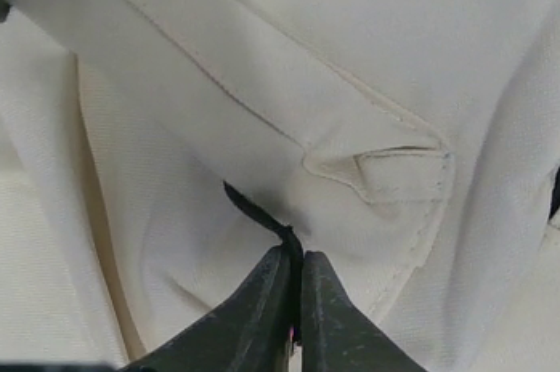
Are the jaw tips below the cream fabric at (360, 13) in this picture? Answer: yes
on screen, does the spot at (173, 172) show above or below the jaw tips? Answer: above
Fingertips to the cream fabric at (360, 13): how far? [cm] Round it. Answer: 7
